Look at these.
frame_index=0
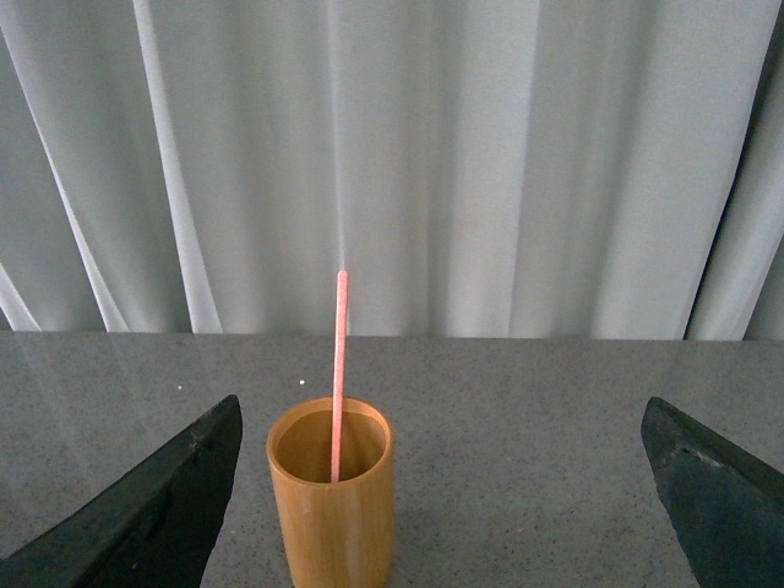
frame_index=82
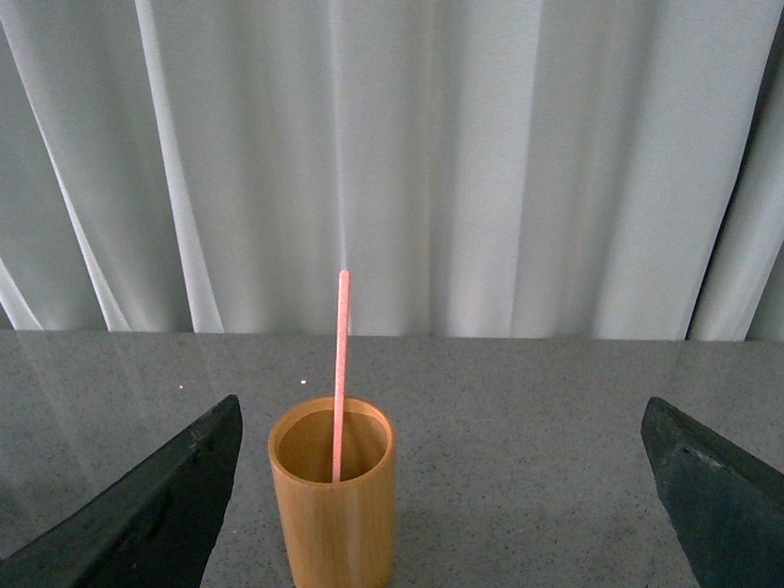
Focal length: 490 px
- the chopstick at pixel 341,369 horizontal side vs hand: left
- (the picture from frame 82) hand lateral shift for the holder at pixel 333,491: 4.2cm left
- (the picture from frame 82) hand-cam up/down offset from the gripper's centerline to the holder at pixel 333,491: 16.7cm down
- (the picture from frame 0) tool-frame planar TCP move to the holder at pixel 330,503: 4.5cm left, 17.6cm down
